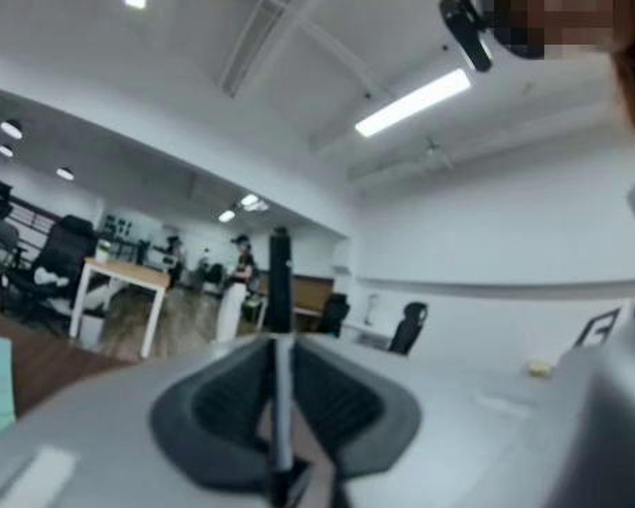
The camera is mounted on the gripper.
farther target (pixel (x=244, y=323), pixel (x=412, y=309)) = pixel (x=244, y=323)
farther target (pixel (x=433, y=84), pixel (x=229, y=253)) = pixel (x=229, y=253)
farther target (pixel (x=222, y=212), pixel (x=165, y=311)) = pixel (x=222, y=212)
